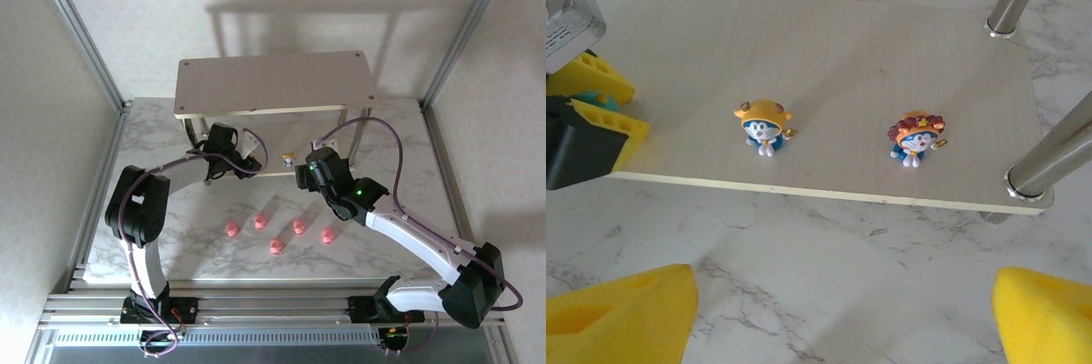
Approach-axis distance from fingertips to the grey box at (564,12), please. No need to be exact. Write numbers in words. Twelve centimetres.
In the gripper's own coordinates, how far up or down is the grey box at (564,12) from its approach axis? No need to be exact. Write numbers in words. Up six centimetres.
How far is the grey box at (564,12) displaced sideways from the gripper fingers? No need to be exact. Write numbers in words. Left fourteen centimetres.
